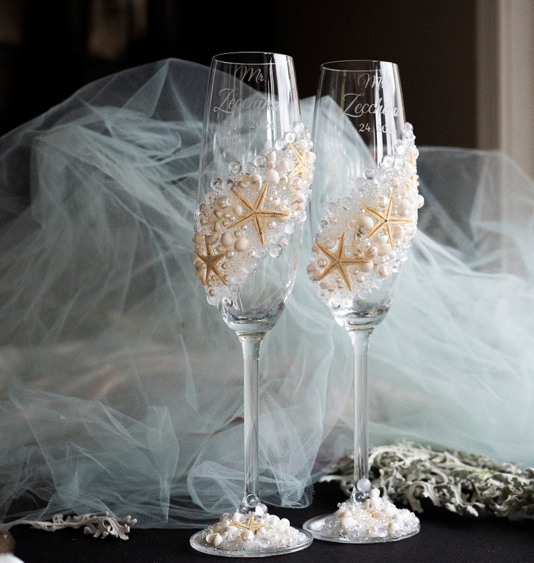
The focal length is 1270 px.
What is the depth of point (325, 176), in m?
0.68
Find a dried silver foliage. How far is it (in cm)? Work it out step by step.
Position in the image: (89, 522)
Edges: (8, 524), (134, 522)
Apparent size = sqrt((134 - 8)**2 + (524 - 522)**2) = 126 px
True size ~ 6.8 cm
Depth = focal length * true size / apparent size = 1270 * 6.8 / 126 = 68.5 cm
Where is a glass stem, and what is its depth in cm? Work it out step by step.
Position in the image: (251, 414)
Edges: (251, 332), (251, 507)
Apparent size = 507 - 332 = 175 px
True size ~ 9.2 cm
Depth = focal length * true size / apparent size = 1270 * 9.2 / 175 = 66.8 cm
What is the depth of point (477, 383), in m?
0.81
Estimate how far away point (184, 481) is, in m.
0.73
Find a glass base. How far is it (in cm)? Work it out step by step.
Position in the image: (251, 536)
Edges: (190, 537), (311, 535)
Apparent size = sqrt((311 - 190)**2 + (537 - 535)**2) = 121 px
True size ~ 6.3 cm
Depth = focal length * true size / apparent size = 1270 * 6.3 / 121 = 66.1 cm
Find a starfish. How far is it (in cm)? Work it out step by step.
Position in the image: (257, 212)
Edges: (229, 228), (268, 184)
Apparent size = sqrt((268 - 229)**2 + (228 - 184)**2) = 59 px
True size ~ 3.0 cm
Depth = focal length * true size / apparent size = 1270 * 3.0 / 59 = 64.6 cm
